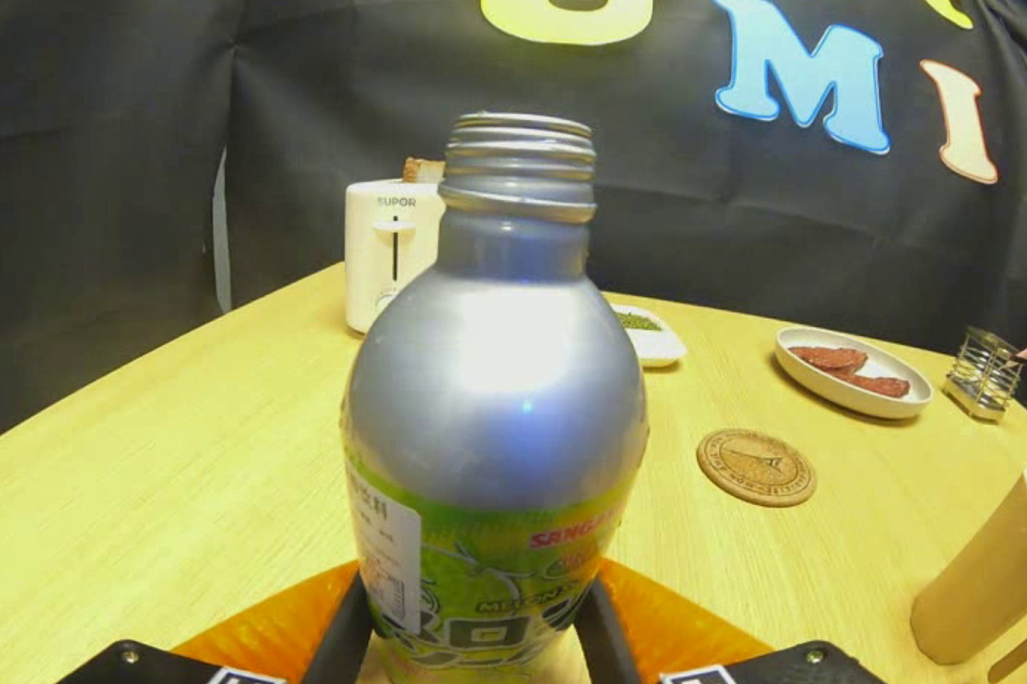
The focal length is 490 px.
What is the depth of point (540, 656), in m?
0.119
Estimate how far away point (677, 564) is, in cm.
20.9
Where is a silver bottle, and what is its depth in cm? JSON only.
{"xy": [492, 415], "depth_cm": 7.6}
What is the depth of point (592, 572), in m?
0.106
